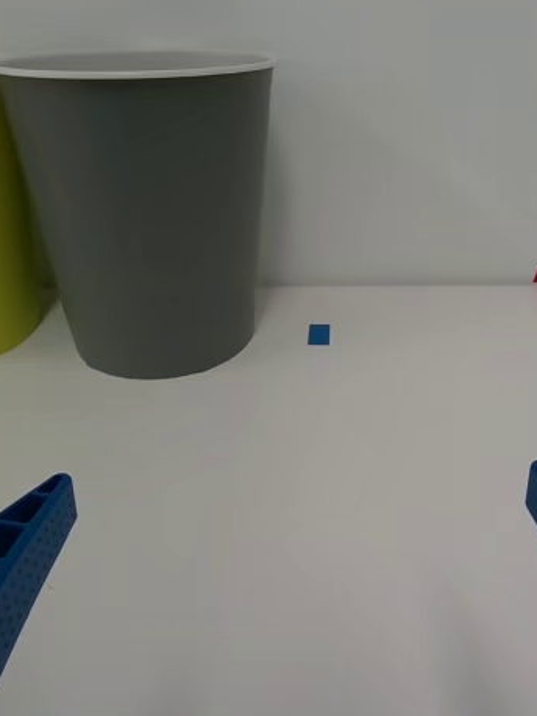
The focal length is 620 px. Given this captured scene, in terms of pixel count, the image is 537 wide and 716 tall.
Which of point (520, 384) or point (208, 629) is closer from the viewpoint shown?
point (208, 629)

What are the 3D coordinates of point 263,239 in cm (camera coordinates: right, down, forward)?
(-0.5, -11.9, 61.1)

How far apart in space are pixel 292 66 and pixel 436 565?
0.42 m

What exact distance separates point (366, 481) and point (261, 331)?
20.7 cm

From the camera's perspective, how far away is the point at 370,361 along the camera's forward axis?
50.1 cm

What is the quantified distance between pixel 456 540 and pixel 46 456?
0.26 m

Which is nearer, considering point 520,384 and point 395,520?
point 395,520

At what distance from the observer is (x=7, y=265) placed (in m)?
0.51

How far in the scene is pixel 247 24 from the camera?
0.50m

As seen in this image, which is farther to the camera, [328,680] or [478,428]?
[478,428]

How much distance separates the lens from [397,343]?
523 mm

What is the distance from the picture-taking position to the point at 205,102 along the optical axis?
0.37 meters

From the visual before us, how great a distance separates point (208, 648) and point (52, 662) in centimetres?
7.0

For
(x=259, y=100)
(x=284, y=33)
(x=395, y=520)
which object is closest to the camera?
(x=395, y=520)

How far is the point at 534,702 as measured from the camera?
0.857 ft

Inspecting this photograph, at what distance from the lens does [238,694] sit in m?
0.27

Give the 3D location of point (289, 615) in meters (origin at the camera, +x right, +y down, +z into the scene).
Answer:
(0.010, 0.123, 0.304)

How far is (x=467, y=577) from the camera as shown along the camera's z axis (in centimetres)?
31.7

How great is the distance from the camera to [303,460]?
1.310 ft

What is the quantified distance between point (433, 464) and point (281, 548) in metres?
0.12

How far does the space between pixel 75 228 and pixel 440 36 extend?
13.49 inches

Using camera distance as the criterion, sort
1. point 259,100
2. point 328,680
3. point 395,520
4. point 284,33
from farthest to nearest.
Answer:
point 284,33 → point 259,100 → point 395,520 → point 328,680

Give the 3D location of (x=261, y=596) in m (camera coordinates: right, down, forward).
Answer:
(-0.003, 0.118, 0.313)
